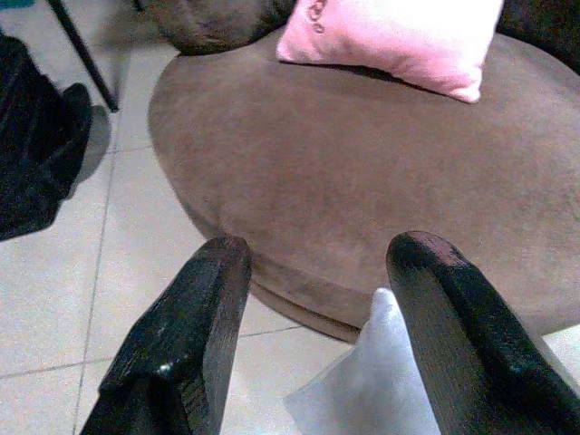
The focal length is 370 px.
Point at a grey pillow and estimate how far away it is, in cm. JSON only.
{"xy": [198, 26], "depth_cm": 57.6}
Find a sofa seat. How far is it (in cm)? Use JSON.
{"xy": [314, 163], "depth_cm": 44.5}
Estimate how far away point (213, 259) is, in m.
0.081
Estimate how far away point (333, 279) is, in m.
0.425
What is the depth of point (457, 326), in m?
0.067
